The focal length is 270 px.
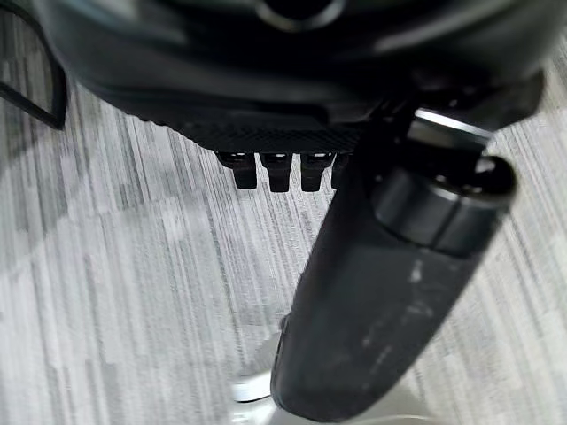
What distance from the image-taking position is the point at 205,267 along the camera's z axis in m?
0.61

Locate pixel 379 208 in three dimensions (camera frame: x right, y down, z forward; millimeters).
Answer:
(15, -3, 48)

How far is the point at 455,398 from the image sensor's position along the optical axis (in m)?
0.56

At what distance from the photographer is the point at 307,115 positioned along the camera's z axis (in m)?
0.06

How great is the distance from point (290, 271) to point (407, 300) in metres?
0.56

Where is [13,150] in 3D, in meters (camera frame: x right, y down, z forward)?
(-0.702, -0.181, 0.658)

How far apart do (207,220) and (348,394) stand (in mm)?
596

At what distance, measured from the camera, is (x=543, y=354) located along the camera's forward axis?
1.861 feet

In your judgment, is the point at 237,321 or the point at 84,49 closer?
the point at 84,49

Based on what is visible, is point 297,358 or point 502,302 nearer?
point 297,358

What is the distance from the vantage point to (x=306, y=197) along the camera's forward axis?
2.065 feet

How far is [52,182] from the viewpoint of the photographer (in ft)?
2.11

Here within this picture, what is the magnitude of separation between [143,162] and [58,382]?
1.707 ft

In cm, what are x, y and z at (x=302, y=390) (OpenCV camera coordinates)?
(0.2, 4.9, 8.0)

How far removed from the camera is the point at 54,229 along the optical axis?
0.63 meters

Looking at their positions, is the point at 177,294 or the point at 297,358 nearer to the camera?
the point at 297,358

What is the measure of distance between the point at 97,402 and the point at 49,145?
0.61 m

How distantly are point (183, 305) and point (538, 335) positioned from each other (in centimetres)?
77.1

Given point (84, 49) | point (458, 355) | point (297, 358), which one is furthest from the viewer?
point (458, 355)

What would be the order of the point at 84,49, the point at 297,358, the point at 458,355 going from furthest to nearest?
the point at 458,355
the point at 297,358
the point at 84,49

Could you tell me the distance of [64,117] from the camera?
666 millimetres

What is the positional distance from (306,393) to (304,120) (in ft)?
0.25

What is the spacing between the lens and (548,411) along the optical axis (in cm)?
54.7
